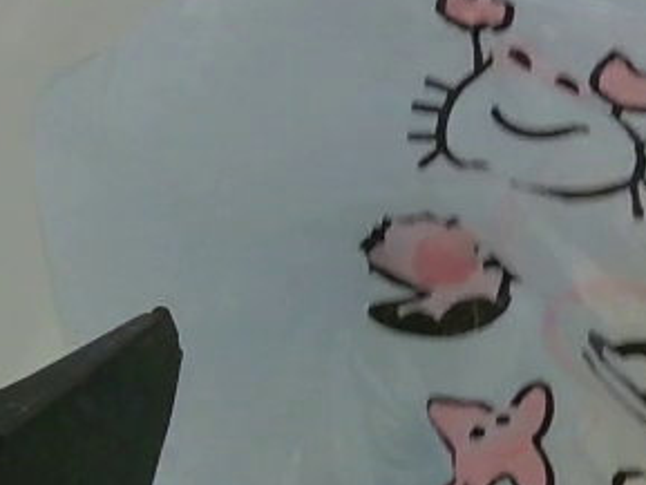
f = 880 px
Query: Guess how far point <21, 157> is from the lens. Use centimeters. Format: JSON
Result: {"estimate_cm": 41.2}
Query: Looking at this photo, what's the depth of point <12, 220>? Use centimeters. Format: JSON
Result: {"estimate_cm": 40.4}
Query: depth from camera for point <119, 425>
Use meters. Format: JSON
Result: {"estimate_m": 0.127}
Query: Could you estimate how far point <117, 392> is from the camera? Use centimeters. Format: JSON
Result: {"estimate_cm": 12.6}
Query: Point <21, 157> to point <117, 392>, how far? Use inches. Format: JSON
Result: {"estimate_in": 12.2}
